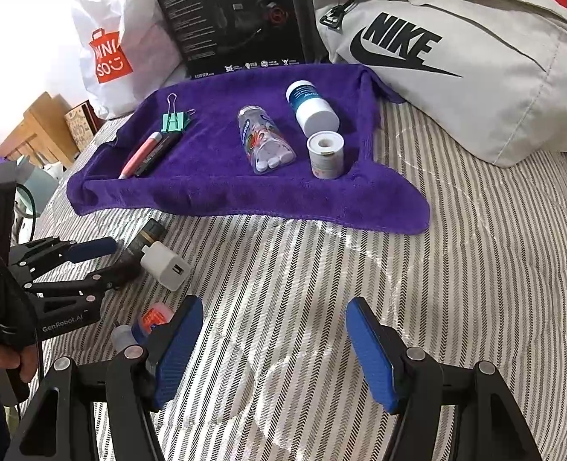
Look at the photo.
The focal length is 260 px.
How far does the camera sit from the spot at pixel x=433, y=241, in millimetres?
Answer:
173 millimeters
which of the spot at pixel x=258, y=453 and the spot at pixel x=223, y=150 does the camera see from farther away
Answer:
the spot at pixel x=223, y=150
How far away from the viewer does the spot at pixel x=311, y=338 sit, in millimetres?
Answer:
156 millimeters
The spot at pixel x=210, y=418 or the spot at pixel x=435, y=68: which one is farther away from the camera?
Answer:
the spot at pixel x=435, y=68
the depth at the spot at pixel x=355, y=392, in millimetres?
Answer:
131 millimeters
